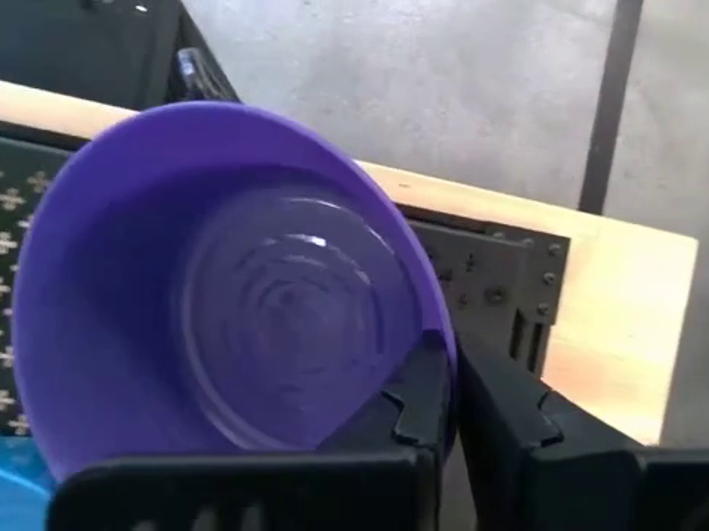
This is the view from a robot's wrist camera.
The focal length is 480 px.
What's farther from the viewpoint: the point at (440, 406) or the point at (307, 407)? Tell me briefly.
The point at (307, 407) is more distant.

Find the depth of the point at (340, 503). Answer in centimetres. Tell me briefly.
That's 3.6 cm.

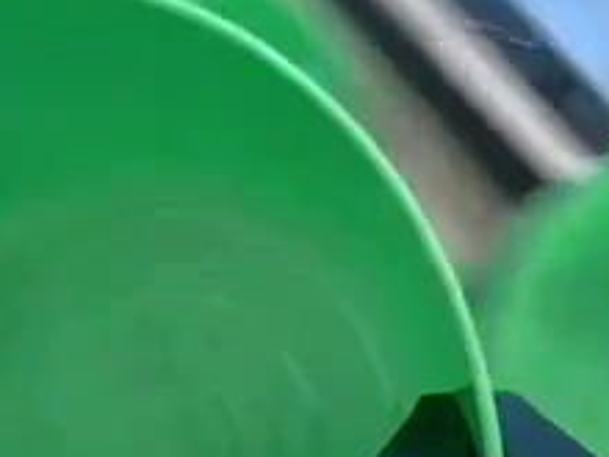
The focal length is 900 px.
What's farther from the viewpoint: the point at (447, 198) or the point at (563, 23)? Tell me briefly.
The point at (563, 23) is more distant.

Find the depth of the point at (29, 283). Answer in centimetres. Tell me briefly.
That's 14.2 cm.

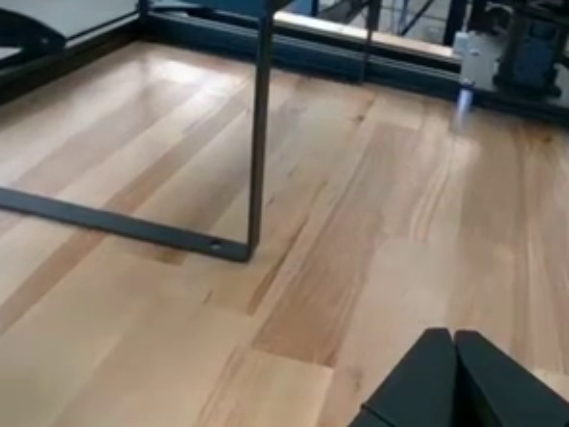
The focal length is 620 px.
What's farther from the viewpoint: the point at (248, 249) or the point at (20, 133)? Tell me briefly.
The point at (20, 133) is more distant.

Find the depth of the point at (519, 62). Answer in centimetres. Tell me briefly.
That's 54.7 cm.

